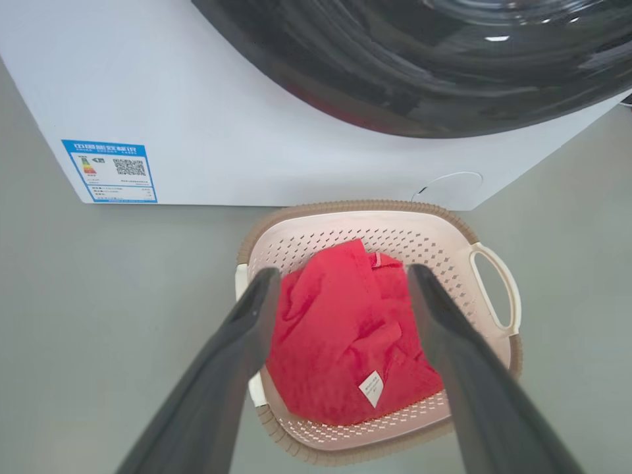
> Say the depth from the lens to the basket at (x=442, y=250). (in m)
about 0.404 meters
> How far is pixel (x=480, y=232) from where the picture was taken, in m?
about 0.542 meters
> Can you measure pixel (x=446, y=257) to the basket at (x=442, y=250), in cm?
about 1.0 centimeters
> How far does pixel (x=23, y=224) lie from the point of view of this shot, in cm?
about 36.2 centimeters
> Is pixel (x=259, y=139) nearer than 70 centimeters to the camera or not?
yes
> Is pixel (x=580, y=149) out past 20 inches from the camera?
yes
